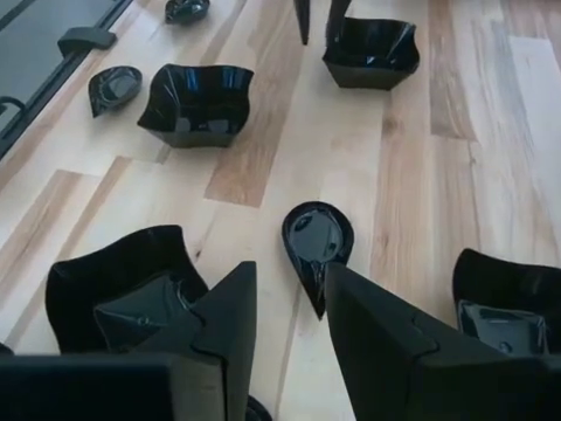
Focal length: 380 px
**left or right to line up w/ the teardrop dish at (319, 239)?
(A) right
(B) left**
A

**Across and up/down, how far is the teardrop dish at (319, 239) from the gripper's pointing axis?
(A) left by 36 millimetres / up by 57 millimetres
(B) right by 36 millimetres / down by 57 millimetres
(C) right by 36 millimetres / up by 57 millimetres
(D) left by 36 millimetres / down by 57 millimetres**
B

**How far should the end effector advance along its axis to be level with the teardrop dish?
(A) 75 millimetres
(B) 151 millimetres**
B

